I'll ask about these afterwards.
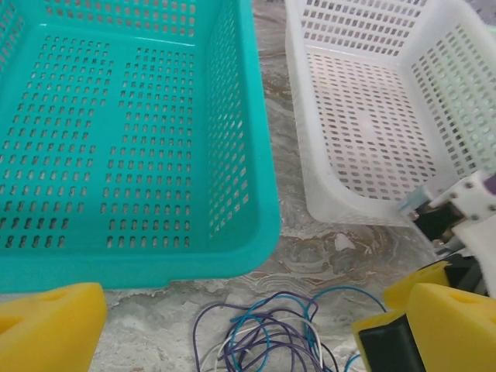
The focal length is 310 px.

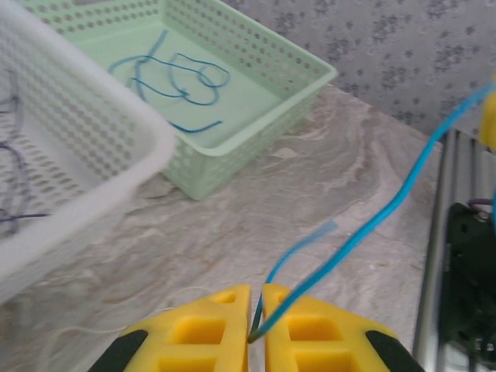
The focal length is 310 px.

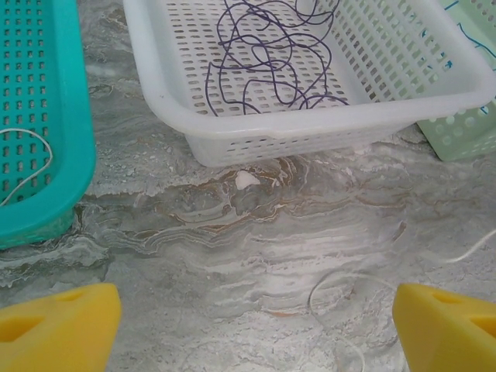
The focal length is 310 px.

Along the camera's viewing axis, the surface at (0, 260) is 20.1 centimeters out.
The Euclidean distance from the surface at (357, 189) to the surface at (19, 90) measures 31.4 centimeters.
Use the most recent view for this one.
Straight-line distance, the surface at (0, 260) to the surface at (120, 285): 8.0 centimeters.
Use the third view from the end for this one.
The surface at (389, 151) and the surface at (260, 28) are 25.5 centimeters apart.
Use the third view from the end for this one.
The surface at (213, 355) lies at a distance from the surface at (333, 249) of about 14.3 centimeters.
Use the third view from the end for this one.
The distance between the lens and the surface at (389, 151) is 36.9 centimeters.
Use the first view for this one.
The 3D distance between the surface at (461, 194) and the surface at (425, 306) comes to 8.4 centimeters.
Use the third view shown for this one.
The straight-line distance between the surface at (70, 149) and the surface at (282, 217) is 17.0 centimeters.
